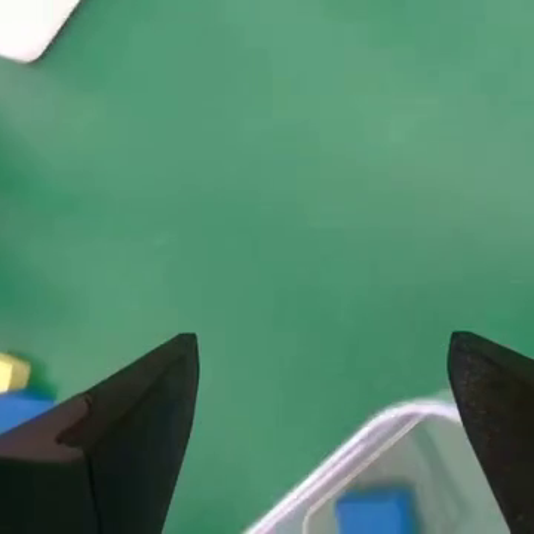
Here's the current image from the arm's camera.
What is the forward (approach-axis) distance from the jaw tips to the blue block at (x=377, y=511) in inches? Just the number.
Answer:
2.4
In the gripper's frame of reference, is the blue block at (x=377, y=511) up or down from the jaws' axis, and how much in inches?
Answer:
down: 4.6
